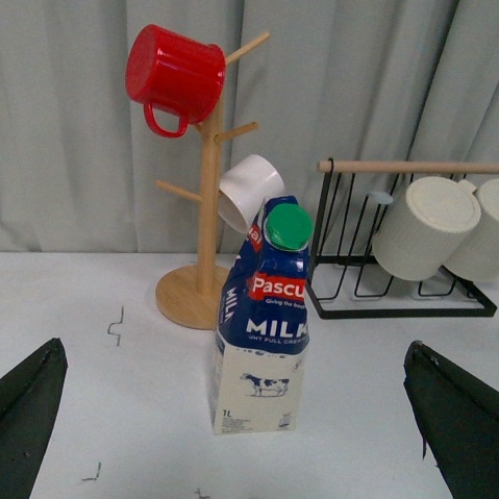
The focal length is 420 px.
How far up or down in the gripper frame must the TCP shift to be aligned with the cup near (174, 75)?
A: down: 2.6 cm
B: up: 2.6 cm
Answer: B
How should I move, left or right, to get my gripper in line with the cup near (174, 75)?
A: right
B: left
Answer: B
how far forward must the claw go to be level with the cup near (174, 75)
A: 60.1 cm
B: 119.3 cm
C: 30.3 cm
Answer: C
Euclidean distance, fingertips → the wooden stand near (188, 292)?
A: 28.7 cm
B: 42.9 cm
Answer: B
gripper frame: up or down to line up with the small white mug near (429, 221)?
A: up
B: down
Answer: B
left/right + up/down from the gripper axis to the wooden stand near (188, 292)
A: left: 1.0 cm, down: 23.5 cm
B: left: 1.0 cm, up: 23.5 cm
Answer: A
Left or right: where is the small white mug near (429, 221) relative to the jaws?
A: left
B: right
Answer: B
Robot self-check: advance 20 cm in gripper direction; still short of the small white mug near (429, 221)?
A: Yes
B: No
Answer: A
